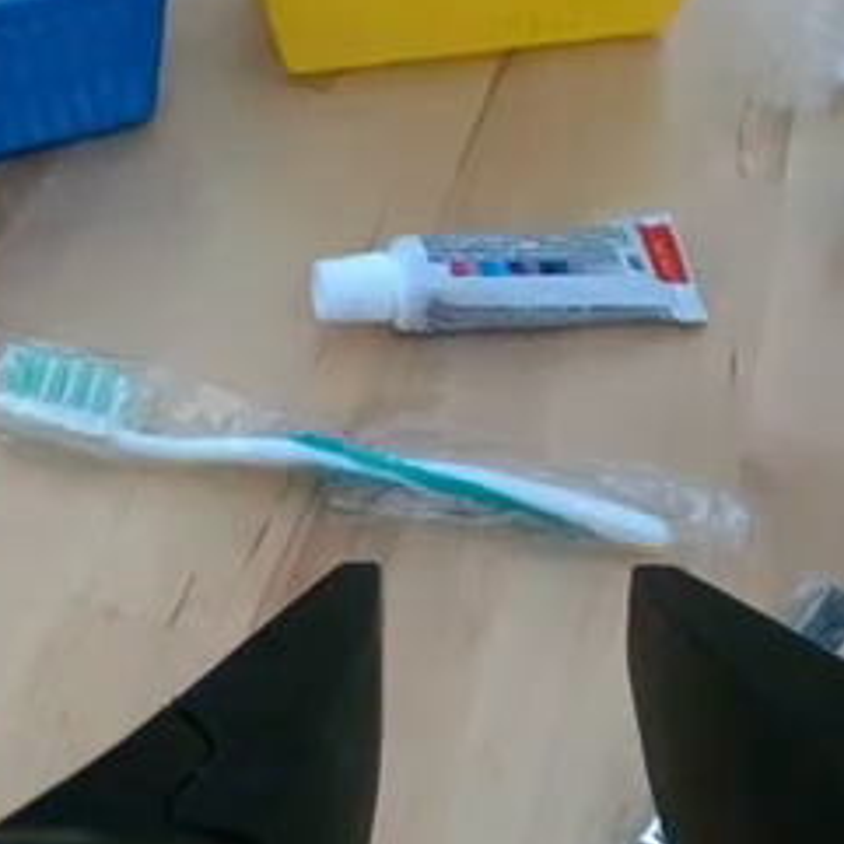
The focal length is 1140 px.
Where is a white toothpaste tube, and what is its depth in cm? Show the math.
Pixel: (604, 274)
Opposite edges: (312, 280), (687, 269)
Size in the image = sqrt((687 - 312)^2 + (280 - 269)^2) = 375 px
Real size ≈ 10.0 cm
Distance from the camera = focal length * real size / size in the image = 1140 * 10.0 / 375 = 30.4 cm
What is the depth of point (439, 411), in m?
0.279
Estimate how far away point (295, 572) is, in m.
0.253
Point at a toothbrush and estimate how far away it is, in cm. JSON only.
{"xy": [61, 393], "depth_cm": 26.2}
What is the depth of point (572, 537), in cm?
26.0
